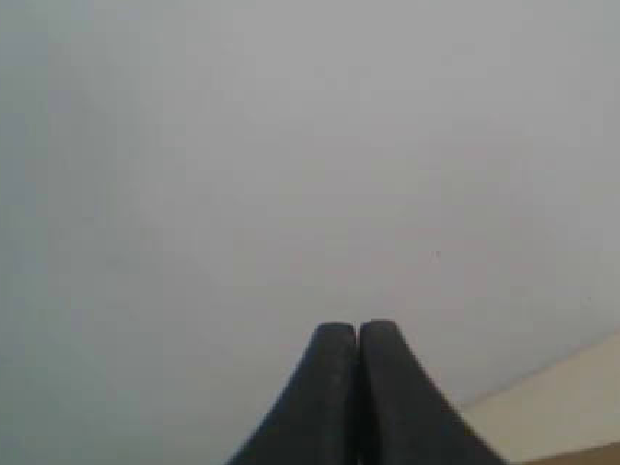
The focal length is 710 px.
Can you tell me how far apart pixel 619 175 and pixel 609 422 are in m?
0.216

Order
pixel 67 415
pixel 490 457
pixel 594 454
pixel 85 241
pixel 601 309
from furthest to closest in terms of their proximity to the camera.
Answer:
pixel 67 415 > pixel 85 241 > pixel 601 309 > pixel 594 454 > pixel 490 457

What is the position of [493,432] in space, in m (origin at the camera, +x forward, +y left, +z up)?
(0.691, -0.175, -0.190)

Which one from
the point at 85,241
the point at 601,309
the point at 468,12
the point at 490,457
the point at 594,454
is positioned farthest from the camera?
the point at 85,241

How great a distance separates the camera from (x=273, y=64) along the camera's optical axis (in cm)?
69.0

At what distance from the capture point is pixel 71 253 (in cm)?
84.5

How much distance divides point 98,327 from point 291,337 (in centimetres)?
23.9

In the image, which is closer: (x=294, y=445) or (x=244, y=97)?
(x=294, y=445)

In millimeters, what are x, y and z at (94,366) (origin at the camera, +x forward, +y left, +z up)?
(900, 260, -161)

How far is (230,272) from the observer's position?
79.6cm

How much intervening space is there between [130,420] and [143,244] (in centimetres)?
24.2

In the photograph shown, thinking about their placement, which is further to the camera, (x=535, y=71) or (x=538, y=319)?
(x=538, y=319)

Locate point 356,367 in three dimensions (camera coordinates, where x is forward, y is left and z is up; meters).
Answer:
(0.101, -0.007, -0.019)

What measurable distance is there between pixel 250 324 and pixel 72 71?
33.2 centimetres

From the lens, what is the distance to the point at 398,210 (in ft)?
2.338

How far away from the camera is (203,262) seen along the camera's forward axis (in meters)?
0.801

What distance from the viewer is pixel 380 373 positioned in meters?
0.098

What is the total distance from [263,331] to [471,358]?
23.1 cm

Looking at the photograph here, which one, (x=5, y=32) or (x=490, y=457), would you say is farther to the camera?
(x=5, y=32)

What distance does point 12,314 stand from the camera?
903 mm

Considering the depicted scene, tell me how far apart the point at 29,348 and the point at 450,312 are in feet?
1.719

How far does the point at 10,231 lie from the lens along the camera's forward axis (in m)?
0.853

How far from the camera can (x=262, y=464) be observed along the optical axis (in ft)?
0.259
